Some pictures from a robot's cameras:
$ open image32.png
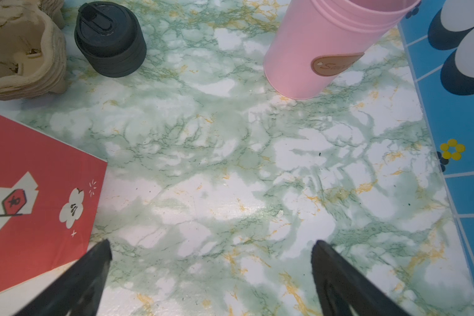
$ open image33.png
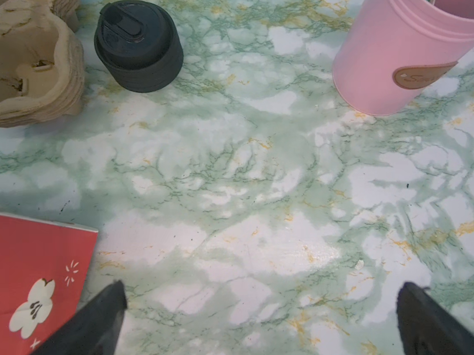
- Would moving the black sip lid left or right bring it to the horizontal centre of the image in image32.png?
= right
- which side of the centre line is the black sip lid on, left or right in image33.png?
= left
